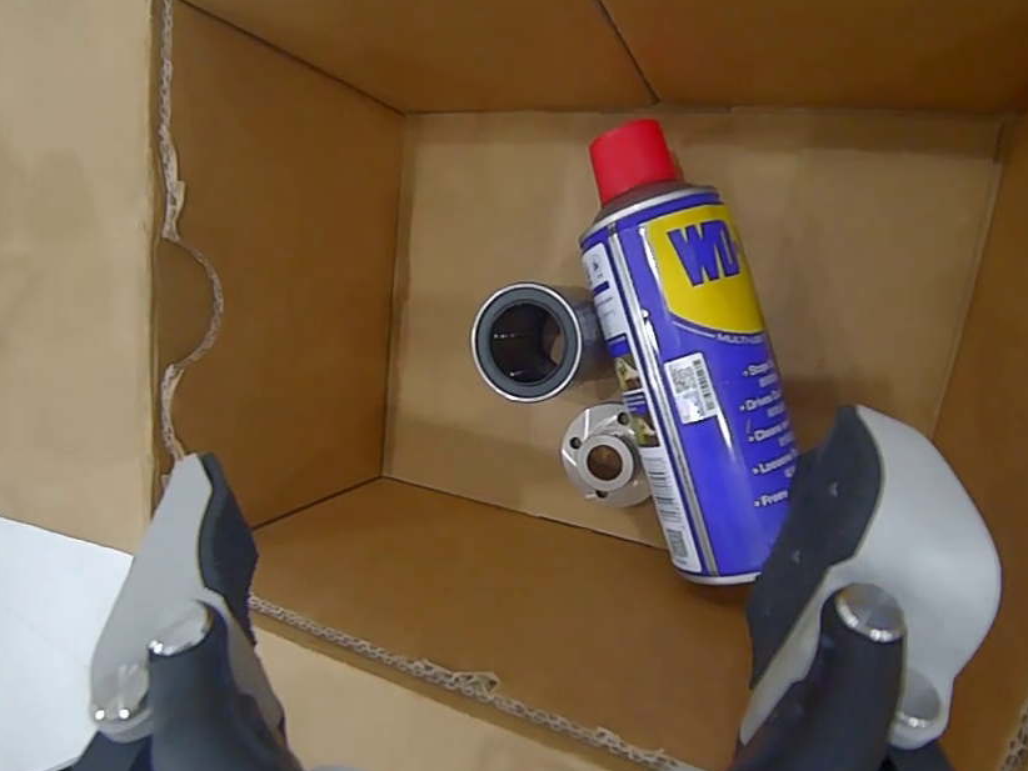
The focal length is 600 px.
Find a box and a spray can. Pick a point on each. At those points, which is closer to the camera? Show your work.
Box: at (1012, 78), depth ≈ 19.0 cm
Spray can: at (662, 253), depth ≈ 23.2 cm
Comparison: 19.0 < 23.2
Closer: box
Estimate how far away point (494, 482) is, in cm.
35.6
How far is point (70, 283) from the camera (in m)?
0.231
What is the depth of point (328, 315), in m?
0.307
